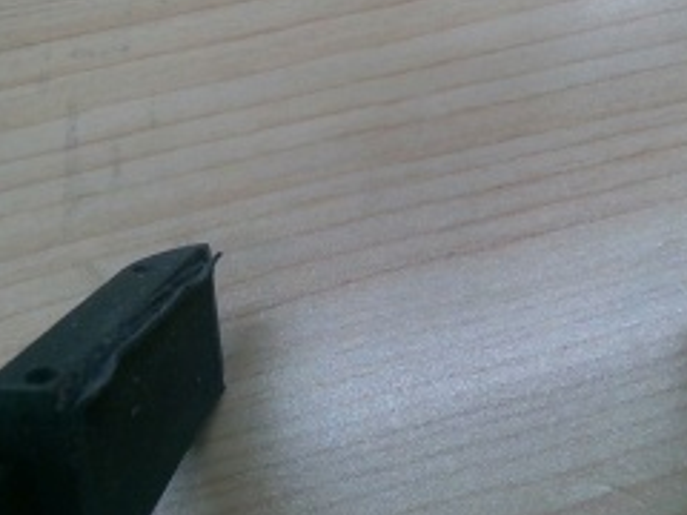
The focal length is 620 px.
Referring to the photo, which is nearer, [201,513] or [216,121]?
[201,513]

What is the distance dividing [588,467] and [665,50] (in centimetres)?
8.9

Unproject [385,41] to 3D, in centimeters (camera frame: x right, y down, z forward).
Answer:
(0.9, -4.7, 13.5)

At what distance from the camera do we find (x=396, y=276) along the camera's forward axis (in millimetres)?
112

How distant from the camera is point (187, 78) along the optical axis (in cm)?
13.6

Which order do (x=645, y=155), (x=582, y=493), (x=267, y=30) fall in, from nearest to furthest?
1. (x=582, y=493)
2. (x=645, y=155)
3. (x=267, y=30)

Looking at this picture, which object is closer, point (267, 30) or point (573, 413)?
point (573, 413)

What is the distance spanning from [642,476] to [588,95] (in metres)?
0.074

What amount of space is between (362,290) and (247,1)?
77 millimetres

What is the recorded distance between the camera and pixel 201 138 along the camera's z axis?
5.08 inches

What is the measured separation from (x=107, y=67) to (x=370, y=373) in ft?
0.293

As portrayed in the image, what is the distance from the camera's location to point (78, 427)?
6.2 centimetres

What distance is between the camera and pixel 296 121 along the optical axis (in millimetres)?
128

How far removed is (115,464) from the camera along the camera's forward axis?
0.223 feet

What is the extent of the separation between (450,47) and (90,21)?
3.22 inches

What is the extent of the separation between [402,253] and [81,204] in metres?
0.063

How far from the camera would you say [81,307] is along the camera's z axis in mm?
75

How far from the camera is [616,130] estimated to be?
0.389 feet

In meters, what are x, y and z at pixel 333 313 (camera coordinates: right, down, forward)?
(-0.001, 0.010, 0.110)

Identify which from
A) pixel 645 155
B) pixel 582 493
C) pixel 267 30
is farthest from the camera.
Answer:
pixel 267 30

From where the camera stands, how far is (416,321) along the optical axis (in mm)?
108

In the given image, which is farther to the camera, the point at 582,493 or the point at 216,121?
the point at 216,121

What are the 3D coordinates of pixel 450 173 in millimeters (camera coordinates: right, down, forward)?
(21, -16, 119)
